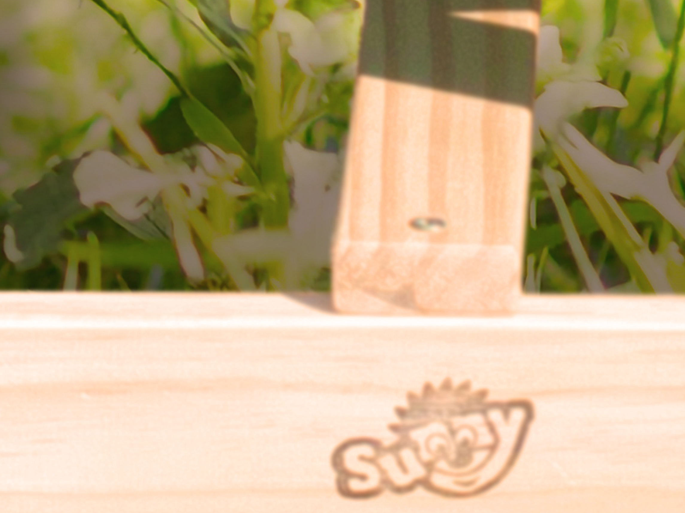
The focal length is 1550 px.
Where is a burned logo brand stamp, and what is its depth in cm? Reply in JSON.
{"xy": [438, 445], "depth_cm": 38.6}
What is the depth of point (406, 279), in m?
0.390
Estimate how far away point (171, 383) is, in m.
0.385
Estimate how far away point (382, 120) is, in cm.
42.7
